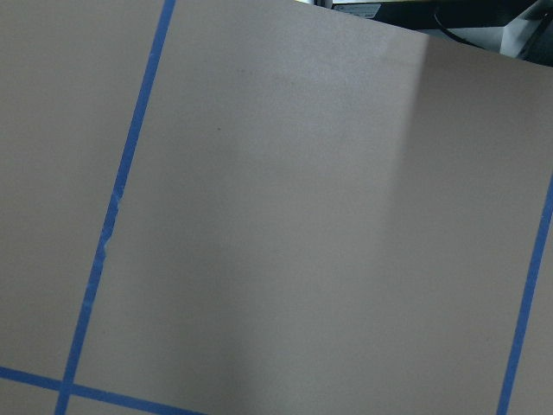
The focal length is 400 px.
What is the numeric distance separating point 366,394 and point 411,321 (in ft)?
0.264

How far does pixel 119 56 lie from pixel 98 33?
2.9cm

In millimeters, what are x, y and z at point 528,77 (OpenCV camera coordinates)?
(245, -126, 389)

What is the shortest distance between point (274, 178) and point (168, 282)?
0.138 meters

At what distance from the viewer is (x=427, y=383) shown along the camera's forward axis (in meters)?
0.377

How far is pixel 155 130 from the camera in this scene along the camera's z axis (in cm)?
37.4

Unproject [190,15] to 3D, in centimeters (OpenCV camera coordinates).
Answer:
(-8.2, -18.0, 37.8)

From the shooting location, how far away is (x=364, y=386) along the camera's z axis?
1.228 feet

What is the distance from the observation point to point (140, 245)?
0.370 meters

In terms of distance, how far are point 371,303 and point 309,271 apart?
0.216ft

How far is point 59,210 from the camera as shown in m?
0.368

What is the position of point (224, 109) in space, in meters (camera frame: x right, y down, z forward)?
(-0.050, -0.091, 0.377)

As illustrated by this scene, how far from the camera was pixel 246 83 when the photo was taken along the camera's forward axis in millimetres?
378

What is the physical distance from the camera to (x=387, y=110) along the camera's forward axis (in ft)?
1.256

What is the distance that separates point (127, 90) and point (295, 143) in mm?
165

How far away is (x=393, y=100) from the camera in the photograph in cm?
38.3

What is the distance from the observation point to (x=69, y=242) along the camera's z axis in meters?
0.368

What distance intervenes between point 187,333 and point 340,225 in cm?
17.4
